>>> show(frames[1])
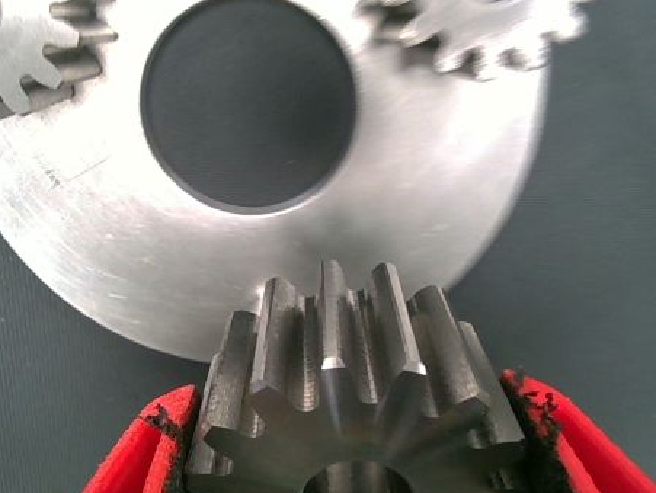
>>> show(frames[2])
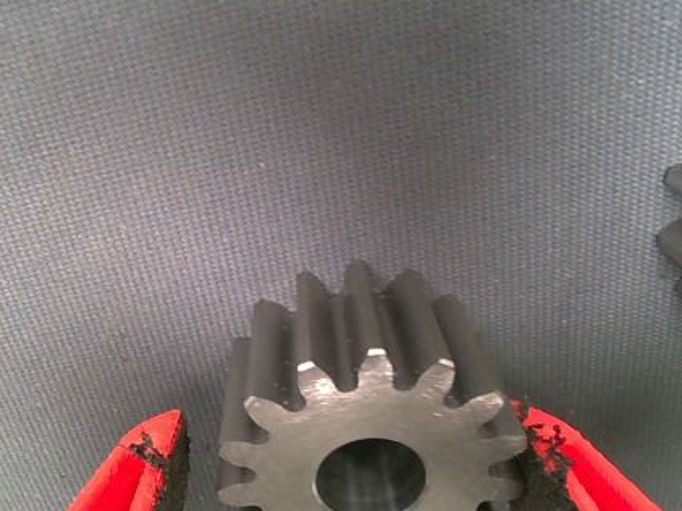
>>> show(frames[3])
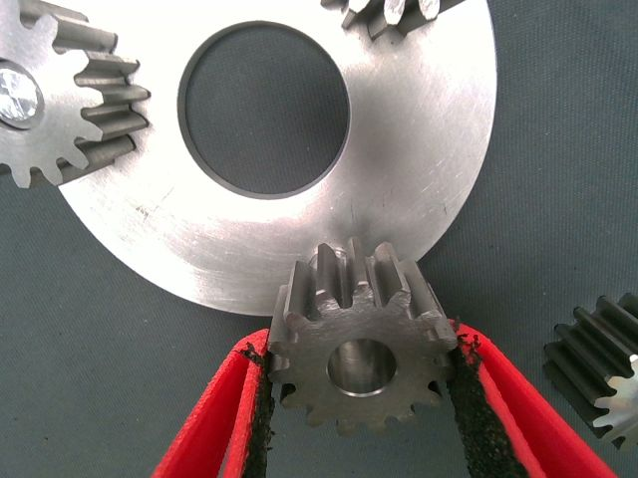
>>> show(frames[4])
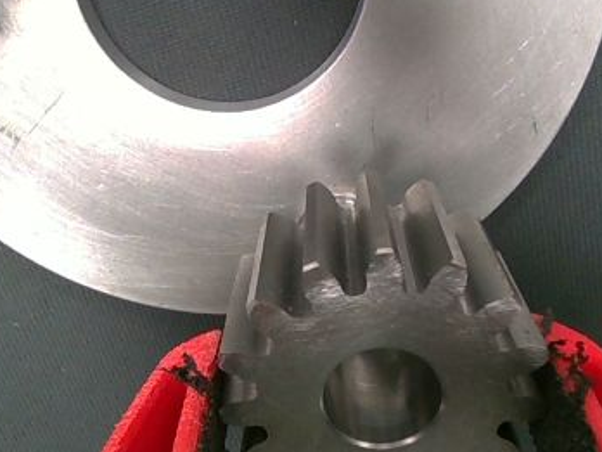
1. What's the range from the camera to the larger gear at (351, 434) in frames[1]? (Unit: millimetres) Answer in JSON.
{"answer_mm": 74}
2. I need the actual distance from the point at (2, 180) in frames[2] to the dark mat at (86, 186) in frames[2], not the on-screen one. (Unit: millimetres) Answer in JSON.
{"answer_mm": 12}
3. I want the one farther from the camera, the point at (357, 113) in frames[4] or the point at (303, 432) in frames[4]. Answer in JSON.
{"answer": "point at (357, 113) in frames[4]"}
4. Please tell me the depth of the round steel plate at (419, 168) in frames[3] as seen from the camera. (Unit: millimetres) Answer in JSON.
{"answer_mm": 120}
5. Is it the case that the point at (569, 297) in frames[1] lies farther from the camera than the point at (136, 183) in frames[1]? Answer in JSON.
{"answer": true}
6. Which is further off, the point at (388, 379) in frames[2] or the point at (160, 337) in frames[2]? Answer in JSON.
{"answer": "point at (160, 337) in frames[2]"}
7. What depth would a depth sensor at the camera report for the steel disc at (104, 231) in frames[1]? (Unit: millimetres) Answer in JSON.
{"answer_mm": 135}
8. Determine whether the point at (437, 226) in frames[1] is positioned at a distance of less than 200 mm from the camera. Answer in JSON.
{"answer": true}
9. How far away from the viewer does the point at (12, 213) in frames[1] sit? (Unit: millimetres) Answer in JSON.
{"answer_mm": 131}
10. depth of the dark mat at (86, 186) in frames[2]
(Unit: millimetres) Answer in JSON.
{"answer_mm": 88}
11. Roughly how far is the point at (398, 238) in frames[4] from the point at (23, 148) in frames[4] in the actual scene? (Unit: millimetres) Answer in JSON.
{"answer_mm": 75}
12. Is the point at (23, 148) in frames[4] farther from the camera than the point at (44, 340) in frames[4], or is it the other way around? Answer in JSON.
{"answer": "point at (44, 340) in frames[4]"}
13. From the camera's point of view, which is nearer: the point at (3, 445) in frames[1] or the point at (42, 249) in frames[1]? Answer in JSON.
{"answer": "point at (42, 249) in frames[1]"}
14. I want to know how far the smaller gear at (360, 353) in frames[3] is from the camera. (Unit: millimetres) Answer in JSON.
{"answer_mm": 91}
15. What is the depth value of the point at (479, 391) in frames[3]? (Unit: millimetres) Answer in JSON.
{"answer_mm": 72}
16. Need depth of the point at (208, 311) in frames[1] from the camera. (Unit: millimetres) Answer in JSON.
{"answer_mm": 145}
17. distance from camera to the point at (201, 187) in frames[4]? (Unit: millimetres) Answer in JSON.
{"answer_mm": 127}
